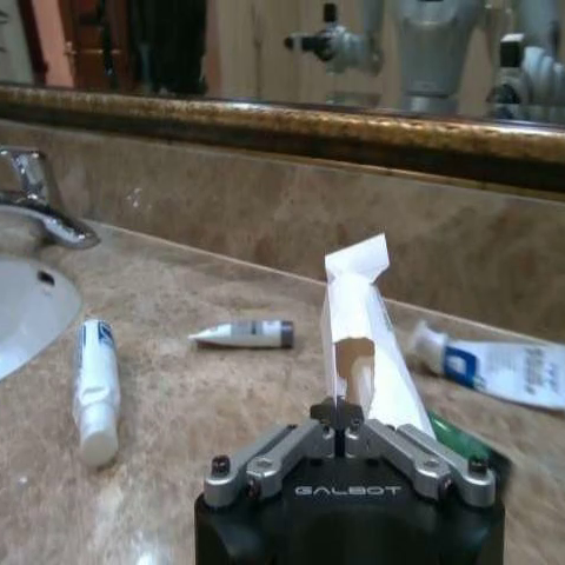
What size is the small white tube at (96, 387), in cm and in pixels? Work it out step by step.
True size ≈ 12.9 cm
Opposite edges: (96, 319), (96, 466)
Size in pixels = 466 - 319 = 147 px
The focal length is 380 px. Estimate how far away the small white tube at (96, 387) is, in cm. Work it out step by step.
Depth = focal length · true size / size in pixels = 380 · 12.9 / 147 = 33.3 cm
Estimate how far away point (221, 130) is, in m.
0.540
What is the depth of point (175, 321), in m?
0.476
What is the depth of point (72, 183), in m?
0.716
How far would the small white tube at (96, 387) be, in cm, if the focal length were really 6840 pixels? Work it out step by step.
Depth = focal length · true size / size in pixels = 6840 · 12.9 / 147 = 600.2 cm
